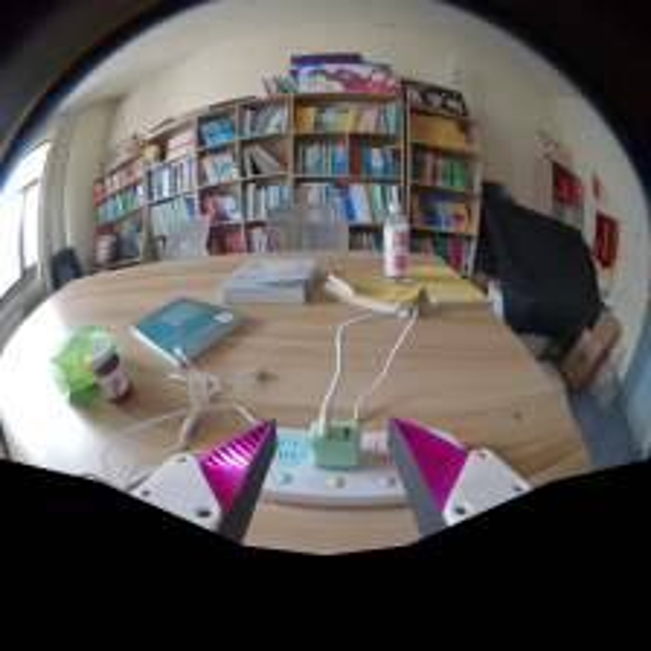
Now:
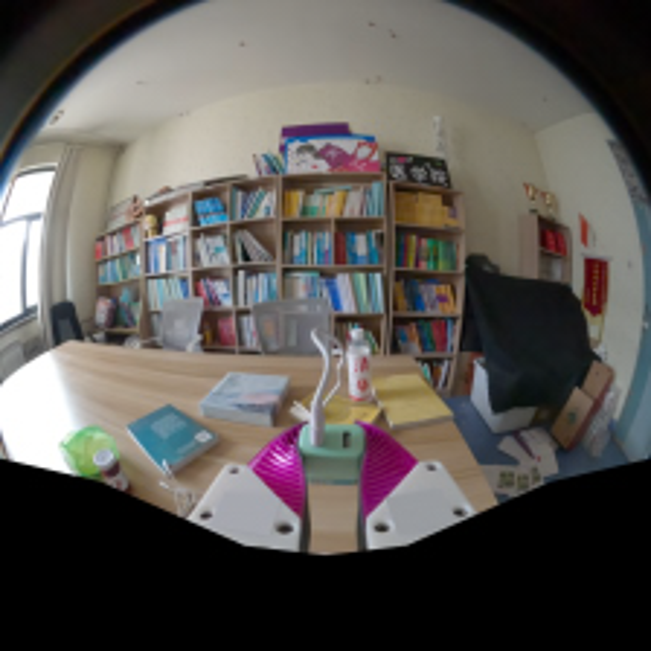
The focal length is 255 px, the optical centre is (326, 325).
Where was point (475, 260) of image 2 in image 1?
[490, 185]
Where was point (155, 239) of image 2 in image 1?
[158, 166]
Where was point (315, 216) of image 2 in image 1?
[328, 130]
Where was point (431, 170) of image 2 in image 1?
[447, 99]
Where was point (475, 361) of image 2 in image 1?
[489, 283]
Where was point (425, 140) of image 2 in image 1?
[440, 75]
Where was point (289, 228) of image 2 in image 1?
[301, 141]
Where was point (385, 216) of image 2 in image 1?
[400, 133]
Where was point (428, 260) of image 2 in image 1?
[444, 178]
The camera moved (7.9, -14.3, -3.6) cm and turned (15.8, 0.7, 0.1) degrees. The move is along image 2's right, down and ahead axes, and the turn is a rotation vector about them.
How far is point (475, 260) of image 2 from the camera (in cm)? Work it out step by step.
In image 1: (490, 185)
Lens distortion: too large to triangulate
Depth: about 182.2 cm
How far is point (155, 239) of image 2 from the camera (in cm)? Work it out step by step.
In image 1: (158, 166)
Lens distortion: too large to triangulate
Depth: about 188.3 cm
